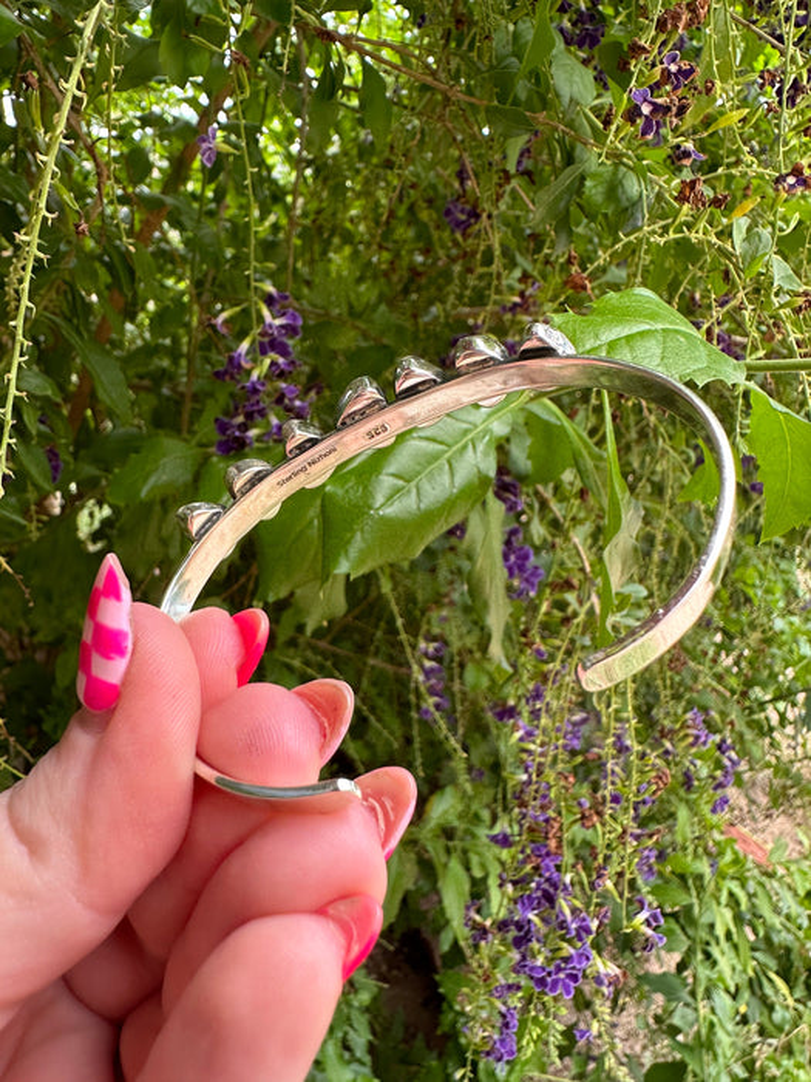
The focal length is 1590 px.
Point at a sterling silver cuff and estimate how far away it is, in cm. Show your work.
Position in the image: (420, 411)
Opposite edges: (189, 527), (726, 444)
Apparent span = √((726 - 189)² + (527 - 444)²) = 543 px
Physical span ≈ 6.5 cm
Distance from the camera = focal length × physical span / apparent span = 1590 × 6.5 / 543 = 19.0 cm
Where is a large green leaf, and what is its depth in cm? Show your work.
Position in the image: (385, 501)
Opposite edges: (261, 575), (521, 399)
Apparent span = √((521 - 261)² + (575 - 399)²) = 314 px
Physical span ≈ 4.7 cm
Distance from the camera = focal length × physical span / apparent span = 1590 × 4.7 / 314 = 23.8 cm
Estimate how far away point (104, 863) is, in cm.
16.6
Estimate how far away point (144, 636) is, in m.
0.170
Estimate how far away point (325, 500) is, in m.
0.232
